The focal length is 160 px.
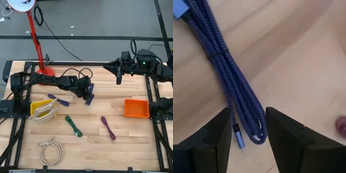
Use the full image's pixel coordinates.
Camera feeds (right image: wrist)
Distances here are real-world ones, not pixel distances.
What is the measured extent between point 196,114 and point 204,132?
0.070 m

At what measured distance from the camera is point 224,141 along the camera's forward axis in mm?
71

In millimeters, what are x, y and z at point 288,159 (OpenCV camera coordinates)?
(13, 34, 75)

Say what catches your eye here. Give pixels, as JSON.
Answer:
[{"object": "blue USB cable", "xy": [227, 72]}]

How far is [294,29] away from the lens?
18.2cm

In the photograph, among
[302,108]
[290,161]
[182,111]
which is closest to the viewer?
[290,161]

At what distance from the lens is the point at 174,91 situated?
0.386 feet

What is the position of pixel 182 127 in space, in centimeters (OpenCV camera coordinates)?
(-6.5, 3.4, 12.2)

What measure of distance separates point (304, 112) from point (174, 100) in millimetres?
147

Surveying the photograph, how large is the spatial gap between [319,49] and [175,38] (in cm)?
16.6

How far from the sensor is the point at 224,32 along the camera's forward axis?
139 millimetres

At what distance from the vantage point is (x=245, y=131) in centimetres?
14.4

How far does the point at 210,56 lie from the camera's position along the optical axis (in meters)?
0.127

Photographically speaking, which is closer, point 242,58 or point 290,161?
point 290,161

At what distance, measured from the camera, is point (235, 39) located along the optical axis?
14.4 centimetres

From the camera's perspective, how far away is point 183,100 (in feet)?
0.399

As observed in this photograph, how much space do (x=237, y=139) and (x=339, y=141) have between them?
161mm

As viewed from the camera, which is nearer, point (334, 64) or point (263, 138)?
point (263, 138)
